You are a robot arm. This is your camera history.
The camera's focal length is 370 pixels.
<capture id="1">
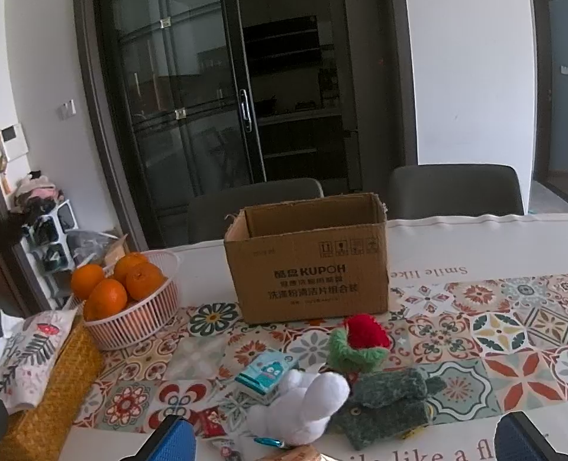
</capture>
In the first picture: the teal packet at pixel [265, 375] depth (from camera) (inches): 16.9
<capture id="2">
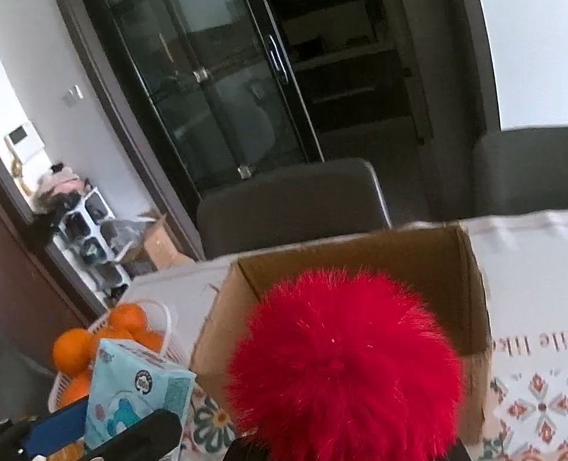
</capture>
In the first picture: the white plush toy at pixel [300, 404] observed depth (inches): 12.4
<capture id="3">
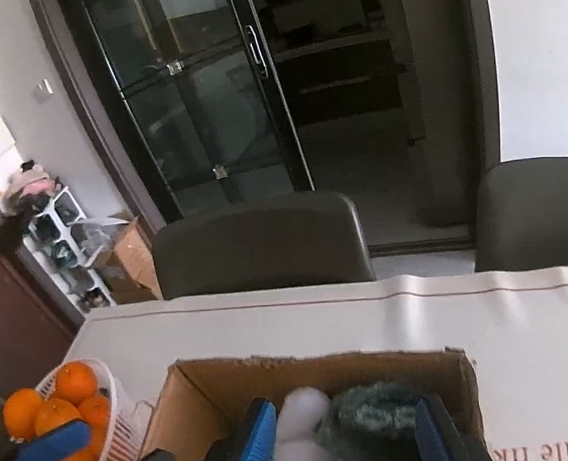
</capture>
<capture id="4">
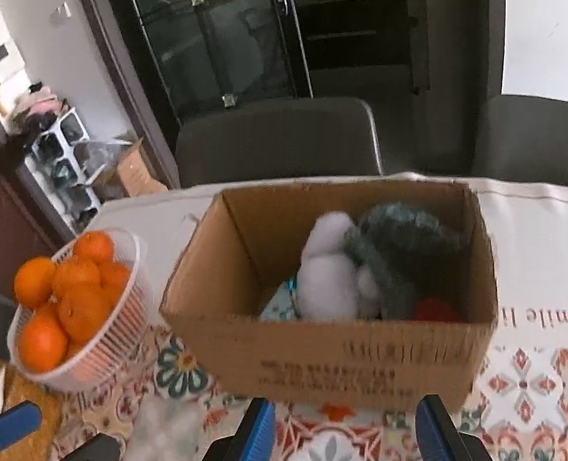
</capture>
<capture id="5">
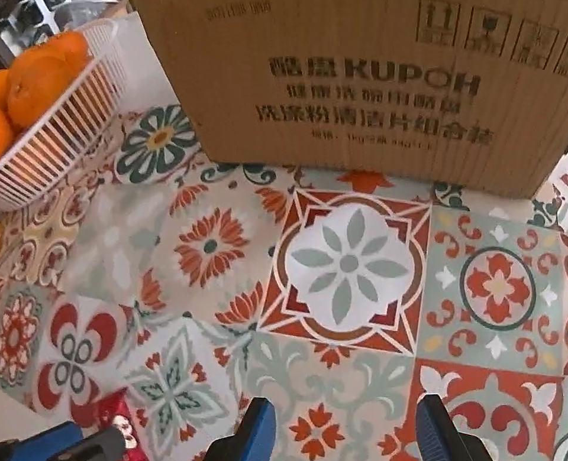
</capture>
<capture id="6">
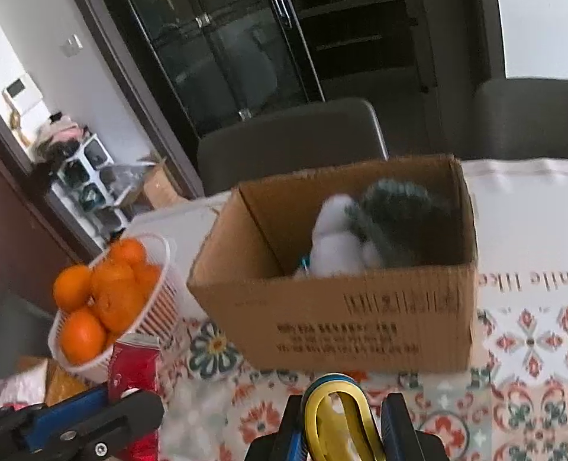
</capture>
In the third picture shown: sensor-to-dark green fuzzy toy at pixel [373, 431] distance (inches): 7.6
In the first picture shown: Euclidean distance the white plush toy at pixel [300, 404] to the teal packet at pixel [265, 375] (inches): 4.8
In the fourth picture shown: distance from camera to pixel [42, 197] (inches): 66.8
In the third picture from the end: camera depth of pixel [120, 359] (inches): 16.2
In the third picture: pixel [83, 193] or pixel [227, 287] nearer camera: pixel [227, 287]
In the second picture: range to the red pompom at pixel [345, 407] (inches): 2.8
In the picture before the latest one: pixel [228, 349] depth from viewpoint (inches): 8.0
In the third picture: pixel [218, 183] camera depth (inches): 63.7
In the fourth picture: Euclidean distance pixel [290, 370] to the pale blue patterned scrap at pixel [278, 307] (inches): 4.2
